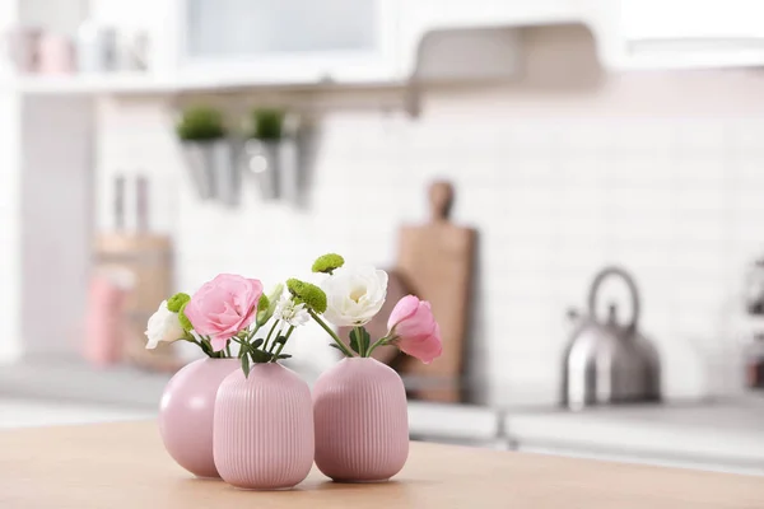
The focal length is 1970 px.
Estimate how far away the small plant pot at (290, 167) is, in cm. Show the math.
Edges: (288, 138), (290, 203)
Real span ≈ 18.8 cm
Span in the image = √((290 - 288)² + (203 - 138)²) = 65 px
Depth = focal length × real span / span in the image = 1970 × 18.8 / 65 = 569.8 cm
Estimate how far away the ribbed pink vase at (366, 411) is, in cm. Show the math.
Edges: (357, 356), (357, 482)
Real span ≈ 15.3 cm
Span in the image = 482 - 356 = 126 px
Depth = focal length × real span / span in the image = 1970 × 15.3 / 126 = 239.2 cm
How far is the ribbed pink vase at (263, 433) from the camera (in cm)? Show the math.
Edges: (263, 363), (263, 488)
Real span ≈ 14.7 cm
Span in the image = 488 - 363 = 125 px
Depth = focal length × real span / span in the image = 1970 × 14.7 / 125 = 231.7 cm
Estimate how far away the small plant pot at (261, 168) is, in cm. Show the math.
Edges: (262, 140), (264, 198)
Real span ≈ 16.9 cm
Span in the image = √((264 - 262)² + (198 - 140)²) = 58 px
Depth = focal length × real span / span in the image = 1970 × 16.9 / 58 = 574.0 cm
